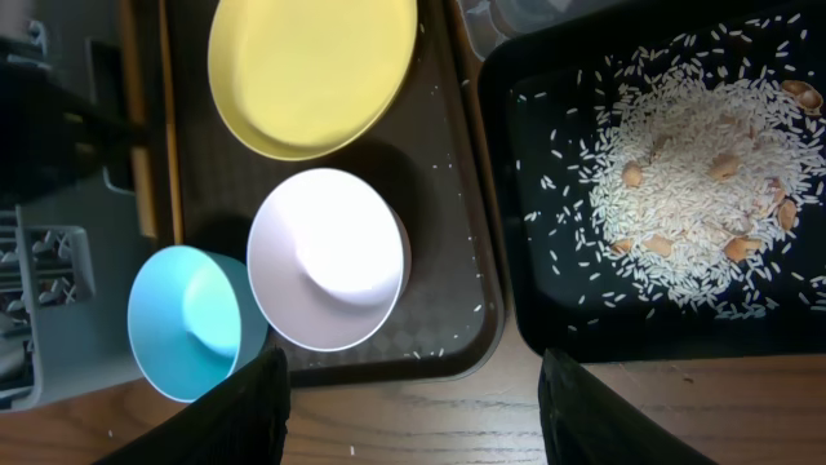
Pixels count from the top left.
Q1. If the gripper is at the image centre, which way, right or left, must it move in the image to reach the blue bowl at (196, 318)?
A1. left

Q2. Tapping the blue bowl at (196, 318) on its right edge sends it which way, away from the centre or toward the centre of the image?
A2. away from the centre

